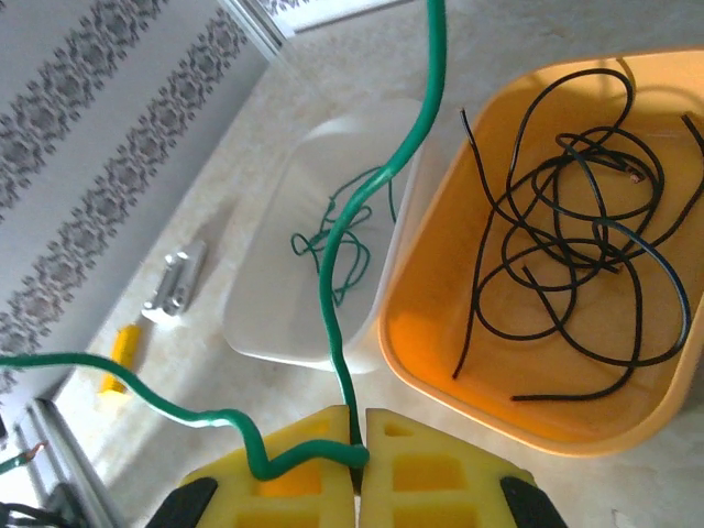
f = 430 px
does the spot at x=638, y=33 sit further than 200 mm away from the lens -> Yes.
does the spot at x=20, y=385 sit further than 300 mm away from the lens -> Yes.
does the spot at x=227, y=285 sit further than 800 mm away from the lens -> No.
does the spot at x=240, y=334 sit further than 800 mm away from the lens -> No.
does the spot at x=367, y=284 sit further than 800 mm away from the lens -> No.
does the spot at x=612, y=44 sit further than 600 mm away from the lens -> No.
